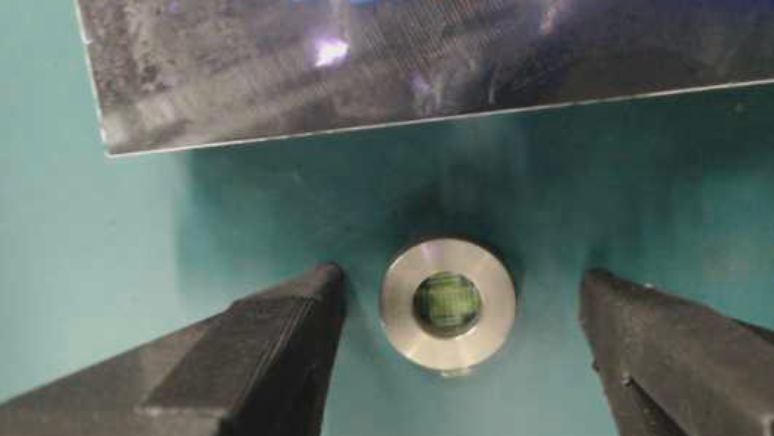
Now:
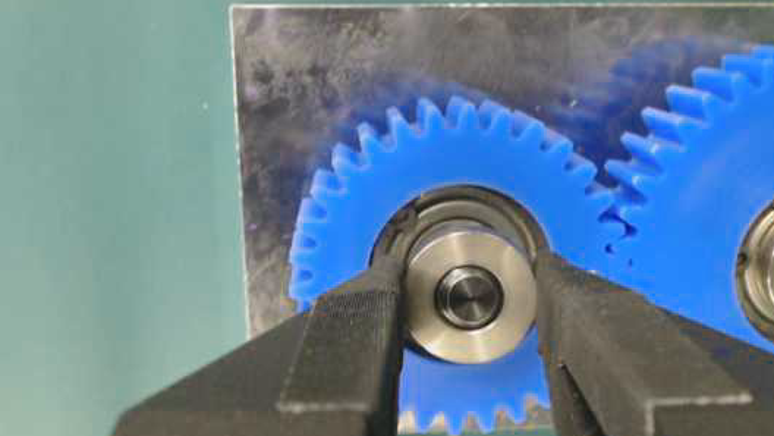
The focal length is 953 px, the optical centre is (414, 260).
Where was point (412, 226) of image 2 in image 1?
moved
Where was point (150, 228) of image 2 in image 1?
out of view
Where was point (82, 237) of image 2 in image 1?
out of view
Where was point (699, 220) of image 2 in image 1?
out of view
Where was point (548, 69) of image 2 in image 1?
out of view
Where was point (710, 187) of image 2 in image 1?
out of view
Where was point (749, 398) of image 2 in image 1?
on the gripper
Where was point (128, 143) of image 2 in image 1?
out of view
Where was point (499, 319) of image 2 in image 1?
moved
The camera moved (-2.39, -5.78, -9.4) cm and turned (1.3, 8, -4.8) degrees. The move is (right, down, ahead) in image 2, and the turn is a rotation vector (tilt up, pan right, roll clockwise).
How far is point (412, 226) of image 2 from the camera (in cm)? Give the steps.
In image 1: it moved, so can't triangulate
Estimated depth ≈ 17.2 cm
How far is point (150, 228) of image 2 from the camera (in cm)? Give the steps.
In image 1: out of view, so can't triangulate
Estimated depth ≈ 23.4 cm
